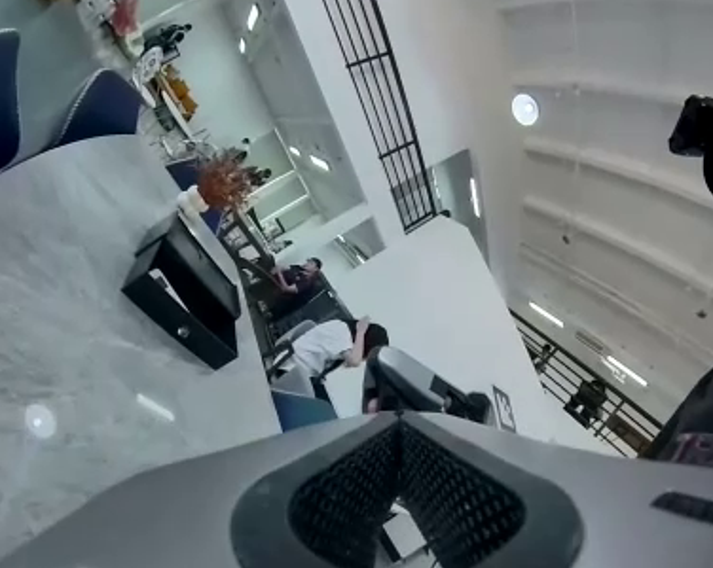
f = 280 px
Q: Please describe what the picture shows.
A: The picture shows a tilted view of a large white-walled indoor space, with a black box on a pale marbled table, blue chairs, a reddish plant or flower arrangement, and people seated in the background.
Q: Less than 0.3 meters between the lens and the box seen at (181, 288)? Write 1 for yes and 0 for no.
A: 0
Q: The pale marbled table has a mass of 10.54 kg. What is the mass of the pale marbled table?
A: The mass of the pale marbled table is 10.54 kg.
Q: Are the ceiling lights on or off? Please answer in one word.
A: On
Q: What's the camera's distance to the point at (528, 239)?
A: Seen from the camera, the point at (528, 239) lies at a depth of 5.74 meters.
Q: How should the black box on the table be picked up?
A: It should be gripped firmly by its outer sides and kept level while it is lifted.
